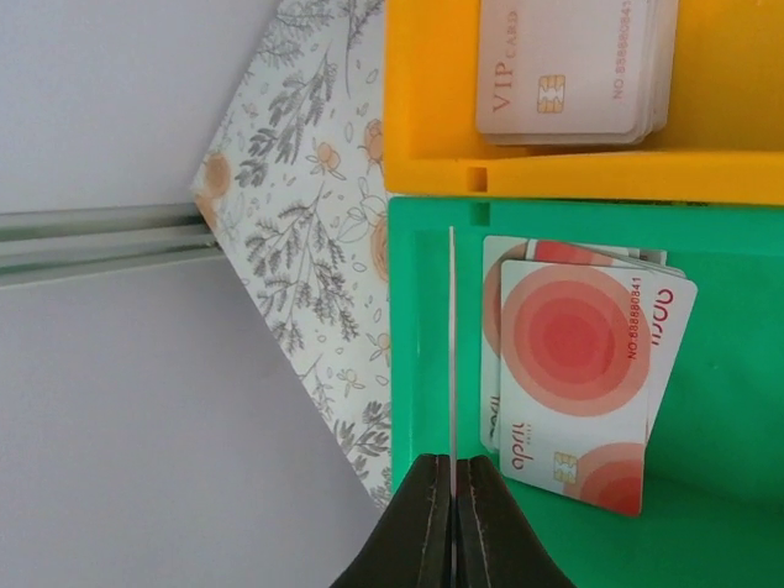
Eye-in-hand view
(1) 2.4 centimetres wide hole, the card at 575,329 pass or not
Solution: No
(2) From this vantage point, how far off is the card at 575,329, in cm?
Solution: Around 18.3 centimetres
